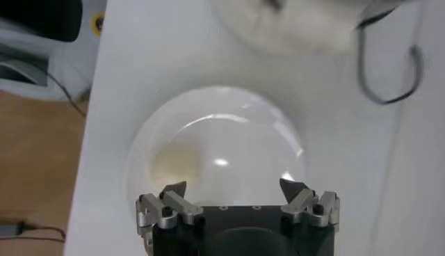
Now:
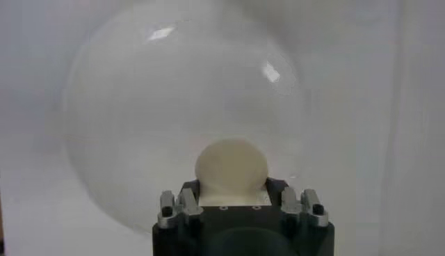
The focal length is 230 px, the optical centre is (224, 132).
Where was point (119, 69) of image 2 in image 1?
[173, 129]
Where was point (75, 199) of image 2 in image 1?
[120, 217]
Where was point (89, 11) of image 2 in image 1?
[161, 85]
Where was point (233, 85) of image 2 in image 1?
[254, 152]
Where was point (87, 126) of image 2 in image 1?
[142, 167]
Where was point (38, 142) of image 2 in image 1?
[105, 171]
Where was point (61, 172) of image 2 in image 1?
[115, 195]
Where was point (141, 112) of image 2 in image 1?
[182, 162]
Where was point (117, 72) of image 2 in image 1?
[171, 131]
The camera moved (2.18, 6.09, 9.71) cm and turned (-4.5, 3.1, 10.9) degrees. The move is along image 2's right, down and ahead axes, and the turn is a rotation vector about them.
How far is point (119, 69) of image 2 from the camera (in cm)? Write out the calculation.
In image 1: (173, 129)
Lens distortion: small
Without the rotation = (173, 129) rotated by (4.5, -3.1, -10.9) degrees = (158, 122)
Parallax in y = 122 - 69 = 53 px
Pixels from centre = 122 - 132 = -10 px
Depth = (focal length · move down - pixels from centre · move ahead) / parallax = (230 · 6.09 - (-10) · 9.71) / 53 = (1400.7 - (-97.1)) / 53 = 1497.8 / 53 = 28.3 cm
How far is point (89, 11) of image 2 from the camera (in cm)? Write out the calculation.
In image 1: (161, 85)
Lens distortion: small
Without the rotation = (161, 85) rotated by (4.5, -3.1, -10.9) degrees = (136, 79)
Parallax in y = 79 - 11 = 68 px
Pixels from centre = 79 - 132 = -53 px
Depth = (focal length · move down - pixels from centre · move ahead) / parallax = (230 · 6.09 - (-53) · 9.71) / 68 = (1400.7 - (-514.63)) / 68 = 1915.33 / 68 = 28.2 cm
